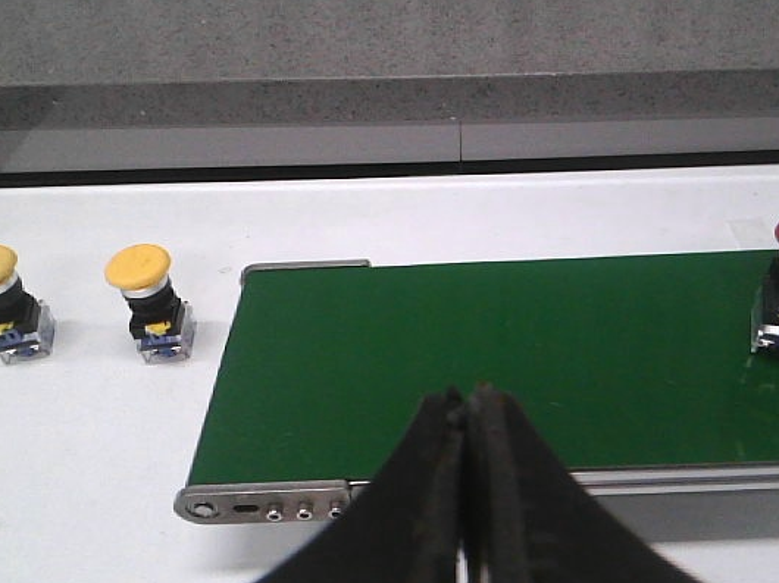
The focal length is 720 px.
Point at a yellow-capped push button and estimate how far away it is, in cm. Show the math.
Location: (138, 268)
Edges: (106, 267), (168, 267)
Apparent span = 168 - 106 = 62 px
True span ~ 3.7 cm
Distance = focal length * true span / apparent span = 720 * 3.7 / 62 = 43.0 cm
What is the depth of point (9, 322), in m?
0.464
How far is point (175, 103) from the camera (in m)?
0.581
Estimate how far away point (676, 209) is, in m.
0.590
